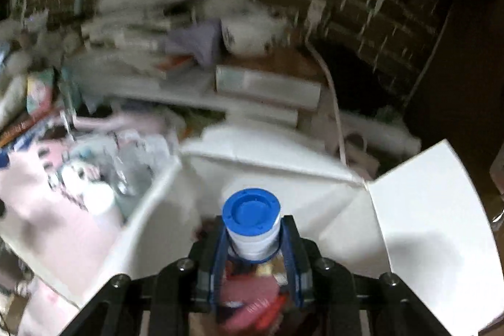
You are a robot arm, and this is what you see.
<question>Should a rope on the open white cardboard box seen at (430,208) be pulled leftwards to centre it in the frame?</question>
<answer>yes</answer>
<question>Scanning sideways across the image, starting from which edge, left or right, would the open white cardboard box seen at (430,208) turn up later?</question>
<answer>left</answer>
